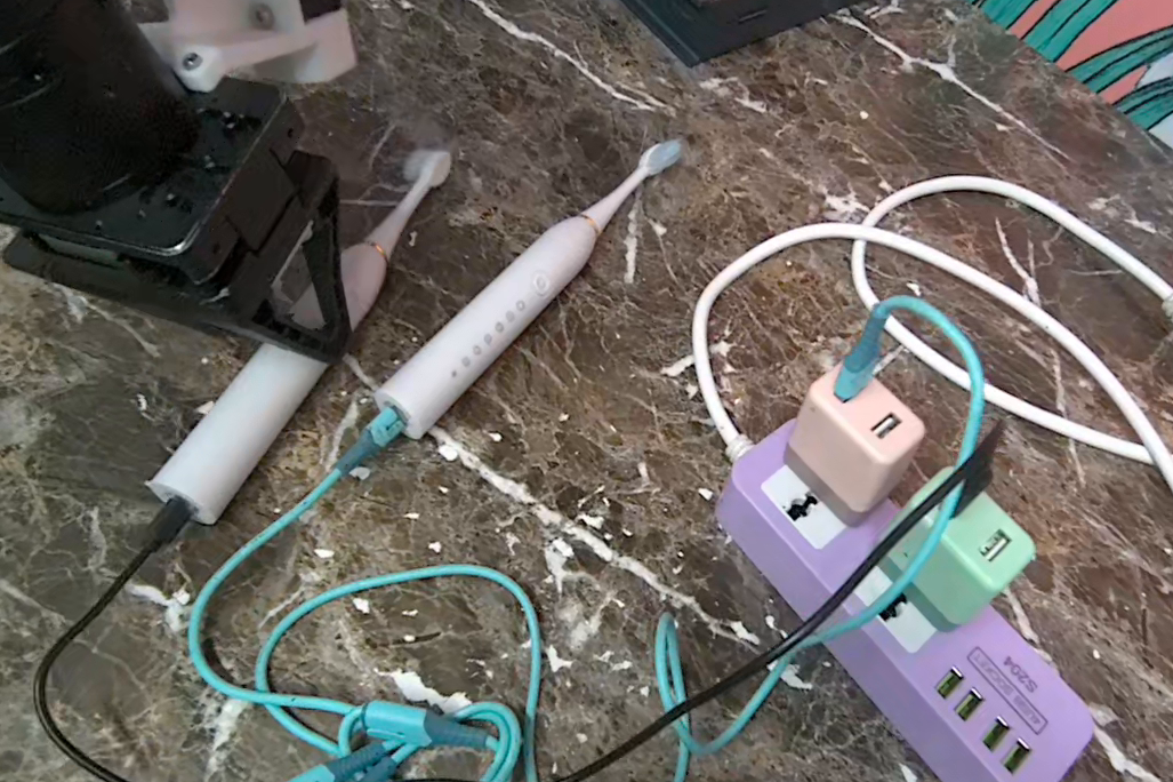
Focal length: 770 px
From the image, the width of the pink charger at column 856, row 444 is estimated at 0.043 m.
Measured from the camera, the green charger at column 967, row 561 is 0.253 m away.
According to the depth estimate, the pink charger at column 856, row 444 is 0.268 m from the camera.
